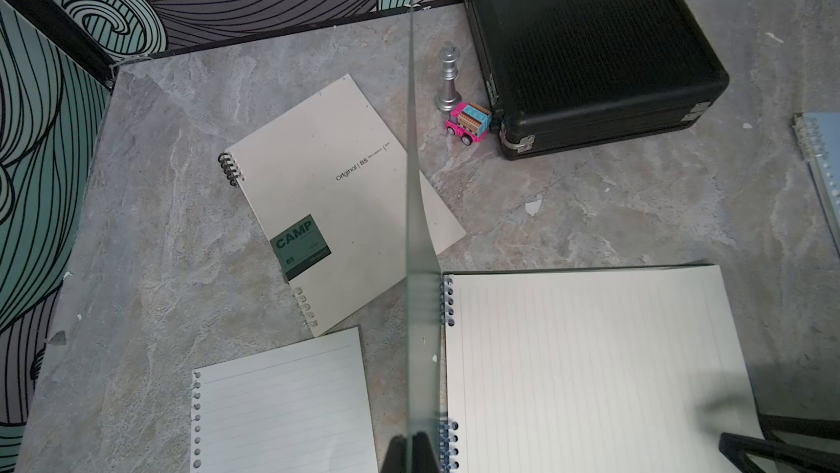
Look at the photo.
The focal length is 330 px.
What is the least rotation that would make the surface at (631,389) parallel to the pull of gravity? Roughly 89°.
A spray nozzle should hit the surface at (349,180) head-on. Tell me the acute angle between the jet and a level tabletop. Roughly 90°.
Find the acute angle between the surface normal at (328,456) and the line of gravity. Roughly 2°.
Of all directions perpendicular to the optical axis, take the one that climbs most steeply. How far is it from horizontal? Roughly 24°.
